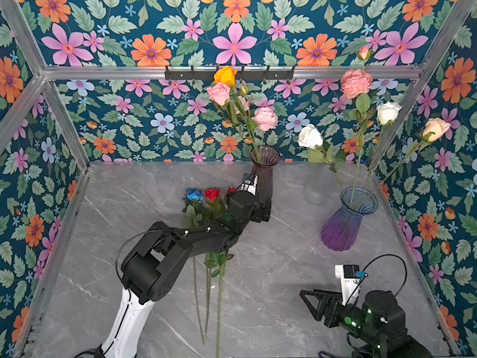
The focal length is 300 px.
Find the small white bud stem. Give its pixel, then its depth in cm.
(387, 112), 74.7 cm
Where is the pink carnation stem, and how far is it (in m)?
(357, 85), 0.758 m
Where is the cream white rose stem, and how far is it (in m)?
(435, 127), 0.718 m
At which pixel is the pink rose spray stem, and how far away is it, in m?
(220, 94), 0.804 m
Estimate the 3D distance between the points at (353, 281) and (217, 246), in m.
0.320
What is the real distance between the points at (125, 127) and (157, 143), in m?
0.136
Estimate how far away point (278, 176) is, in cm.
118.0
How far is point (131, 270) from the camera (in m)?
0.569
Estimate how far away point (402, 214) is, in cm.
107.8
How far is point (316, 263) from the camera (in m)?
0.959
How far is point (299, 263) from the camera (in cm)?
95.1
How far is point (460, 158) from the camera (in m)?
0.831
